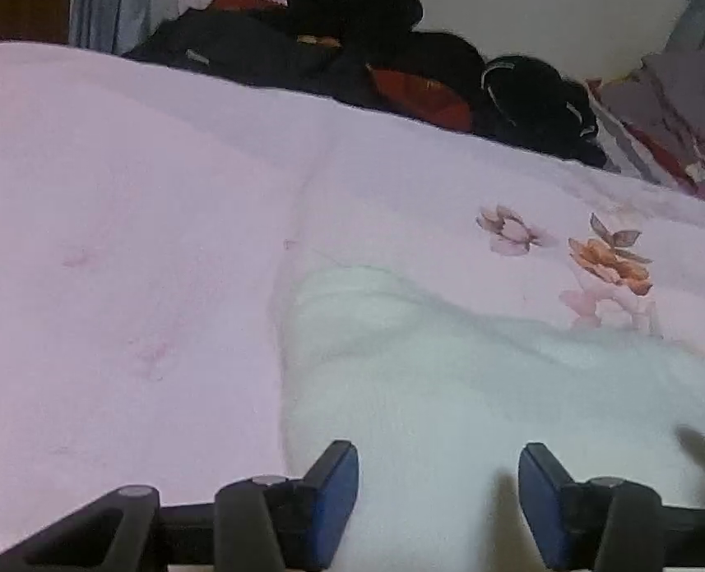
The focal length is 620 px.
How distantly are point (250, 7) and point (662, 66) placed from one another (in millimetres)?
1175

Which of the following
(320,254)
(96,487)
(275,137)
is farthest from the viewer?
(275,137)

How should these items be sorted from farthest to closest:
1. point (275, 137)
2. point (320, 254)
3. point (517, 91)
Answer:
point (517, 91) → point (275, 137) → point (320, 254)

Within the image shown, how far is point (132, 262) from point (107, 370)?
2.64 inches

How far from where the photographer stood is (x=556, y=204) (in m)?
0.407

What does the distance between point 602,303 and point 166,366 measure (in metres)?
0.233

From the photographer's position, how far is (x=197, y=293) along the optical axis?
0.884 feet

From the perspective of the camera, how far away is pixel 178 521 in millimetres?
97

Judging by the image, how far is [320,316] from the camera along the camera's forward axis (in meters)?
0.251

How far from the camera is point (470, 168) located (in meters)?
0.423

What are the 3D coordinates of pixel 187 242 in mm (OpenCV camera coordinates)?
(-82, -22, 296)

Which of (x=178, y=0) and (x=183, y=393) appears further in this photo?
(x=178, y=0)

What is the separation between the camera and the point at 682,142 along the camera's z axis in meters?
1.374

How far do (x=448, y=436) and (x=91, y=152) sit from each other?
0.889 ft

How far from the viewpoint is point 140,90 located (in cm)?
42.2

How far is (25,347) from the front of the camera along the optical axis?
0.223 m

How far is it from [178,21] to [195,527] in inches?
40.03

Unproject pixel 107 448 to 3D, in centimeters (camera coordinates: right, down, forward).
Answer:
(-8.8, 5.5, 19.8)

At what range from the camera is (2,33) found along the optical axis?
5.424 feet

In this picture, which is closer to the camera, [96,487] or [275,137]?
[96,487]

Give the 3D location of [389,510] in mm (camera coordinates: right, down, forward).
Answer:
(10, 67, 175)

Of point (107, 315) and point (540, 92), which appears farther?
point (540, 92)

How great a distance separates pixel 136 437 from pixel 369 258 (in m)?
0.155
